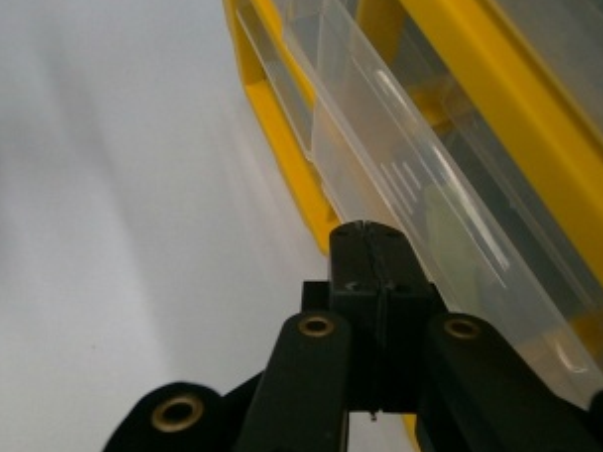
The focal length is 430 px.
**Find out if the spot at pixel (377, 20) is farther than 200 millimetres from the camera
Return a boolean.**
False

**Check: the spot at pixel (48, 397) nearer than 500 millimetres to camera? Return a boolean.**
True

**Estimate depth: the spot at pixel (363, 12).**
126 millimetres.

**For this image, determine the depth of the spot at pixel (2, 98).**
341 millimetres.

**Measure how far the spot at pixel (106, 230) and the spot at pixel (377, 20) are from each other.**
247 millimetres.

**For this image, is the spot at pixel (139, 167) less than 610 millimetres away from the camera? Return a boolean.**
True

